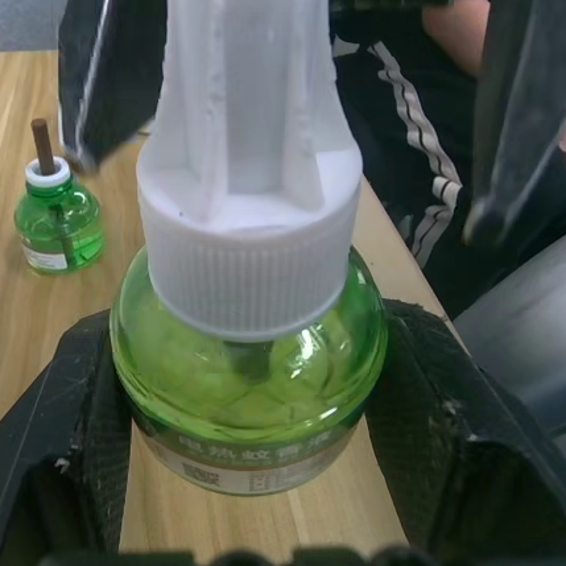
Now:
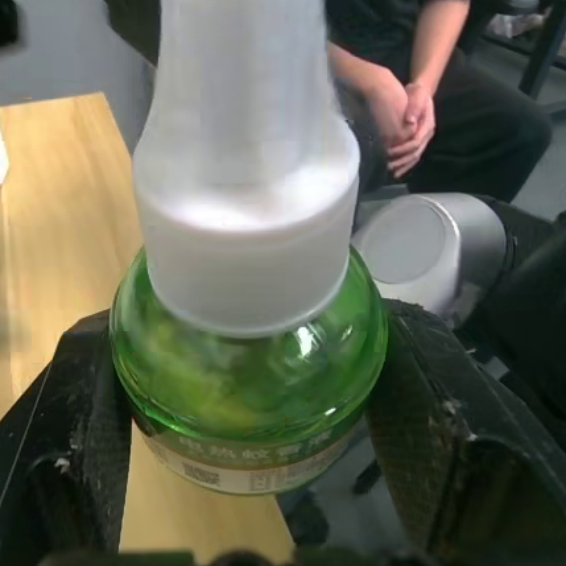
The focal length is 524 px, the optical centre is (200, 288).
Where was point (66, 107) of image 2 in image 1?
hidden
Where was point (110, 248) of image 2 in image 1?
hidden
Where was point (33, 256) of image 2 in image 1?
hidden
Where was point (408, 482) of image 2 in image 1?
on the gripper
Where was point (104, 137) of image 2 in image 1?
hidden
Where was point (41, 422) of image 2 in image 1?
on the gripper
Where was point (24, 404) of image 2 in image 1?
on the gripper
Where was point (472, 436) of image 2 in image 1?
on the gripper
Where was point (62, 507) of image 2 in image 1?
on the gripper
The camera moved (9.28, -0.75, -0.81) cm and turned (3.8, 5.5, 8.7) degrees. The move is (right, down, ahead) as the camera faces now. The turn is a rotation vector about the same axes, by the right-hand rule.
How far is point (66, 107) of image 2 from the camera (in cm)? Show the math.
Match in image 1: hidden, so can't triangulate
Depth by eye ≈ 50.0 cm
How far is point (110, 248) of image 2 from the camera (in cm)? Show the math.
Match in image 1: hidden, so can't triangulate
Depth by eye ≈ 32.7 cm
